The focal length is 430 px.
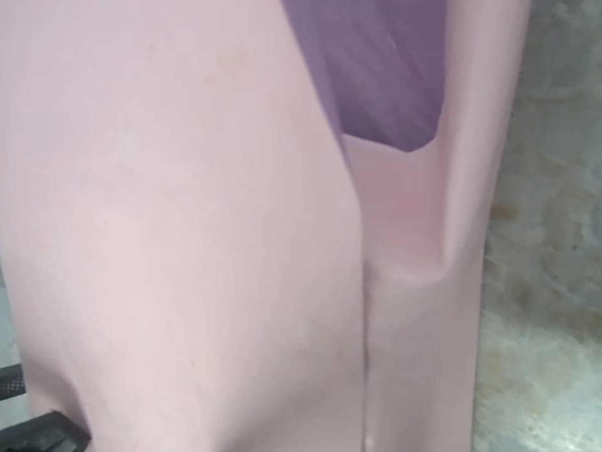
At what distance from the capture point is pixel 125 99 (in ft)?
0.277

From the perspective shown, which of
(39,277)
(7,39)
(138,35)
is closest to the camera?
(138,35)

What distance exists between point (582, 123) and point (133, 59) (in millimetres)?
102

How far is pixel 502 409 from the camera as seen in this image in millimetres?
126

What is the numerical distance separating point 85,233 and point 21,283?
0.047 meters

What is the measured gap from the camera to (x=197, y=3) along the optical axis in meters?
0.075

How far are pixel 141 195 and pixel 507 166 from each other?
0.093 m

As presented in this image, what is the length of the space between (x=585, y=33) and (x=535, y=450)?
0.109 metres

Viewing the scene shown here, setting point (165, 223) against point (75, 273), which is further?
point (75, 273)

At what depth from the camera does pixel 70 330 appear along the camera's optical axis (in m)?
0.125

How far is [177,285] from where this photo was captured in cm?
9.3

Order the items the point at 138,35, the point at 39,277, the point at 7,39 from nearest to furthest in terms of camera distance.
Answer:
the point at 138,35 → the point at 7,39 → the point at 39,277

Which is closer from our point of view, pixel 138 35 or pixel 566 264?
pixel 138 35

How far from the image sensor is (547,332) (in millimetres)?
115

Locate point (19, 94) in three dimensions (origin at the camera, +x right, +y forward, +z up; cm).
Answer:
(-6.3, 10.3, 2.7)

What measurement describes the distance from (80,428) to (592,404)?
15.3 centimetres

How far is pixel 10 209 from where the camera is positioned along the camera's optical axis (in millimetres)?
121

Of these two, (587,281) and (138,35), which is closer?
(138,35)

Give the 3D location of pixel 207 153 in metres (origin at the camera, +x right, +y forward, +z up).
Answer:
(-0.017, 0.080, 0.012)

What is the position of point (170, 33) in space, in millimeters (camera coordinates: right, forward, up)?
(-22, 77, 30)

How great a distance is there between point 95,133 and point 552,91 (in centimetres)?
10.7

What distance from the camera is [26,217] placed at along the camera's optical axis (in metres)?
0.118

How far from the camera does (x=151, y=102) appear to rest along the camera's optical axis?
8.2cm
